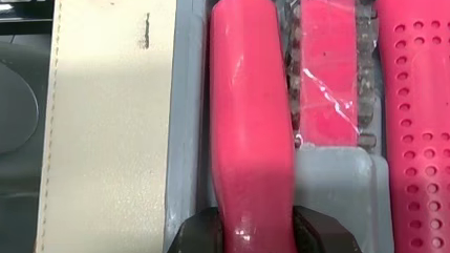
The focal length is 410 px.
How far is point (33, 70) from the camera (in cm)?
24.4
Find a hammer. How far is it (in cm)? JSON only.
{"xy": [423, 122], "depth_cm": 10.3}
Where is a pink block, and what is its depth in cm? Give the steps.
Pixel: (329, 58)
Endpoints: (299, 68), (357, 68)
Size in the image = 357 - 299 = 58 px
True size ~ 1.6 cm
Distance from the camera = focal length * true size / size in the image = 410 * 1.6 / 58 = 11.3 cm
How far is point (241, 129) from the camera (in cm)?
9.8
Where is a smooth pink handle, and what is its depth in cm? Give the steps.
Pixel: (249, 111)
Endpoints: (221, 215), (292, 210)
Size in the image = sqrt((292 - 221)**2 + (215 - 210)**2) = 71 px
True size ~ 1.6 cm
Distance from the camera = focal length * true size / size in the image = 410 * 1.6 / 71 = 9.2 cm
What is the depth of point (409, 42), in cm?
10.6
